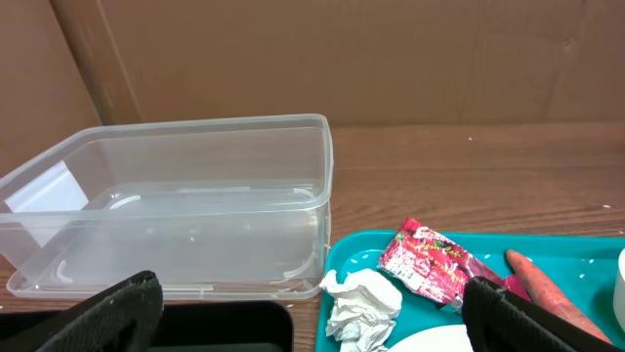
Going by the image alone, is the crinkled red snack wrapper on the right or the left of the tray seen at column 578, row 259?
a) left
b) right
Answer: a)
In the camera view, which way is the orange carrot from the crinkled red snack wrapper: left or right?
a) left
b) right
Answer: b)
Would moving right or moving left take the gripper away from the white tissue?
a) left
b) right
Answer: a)
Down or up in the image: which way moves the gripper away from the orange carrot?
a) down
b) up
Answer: b)
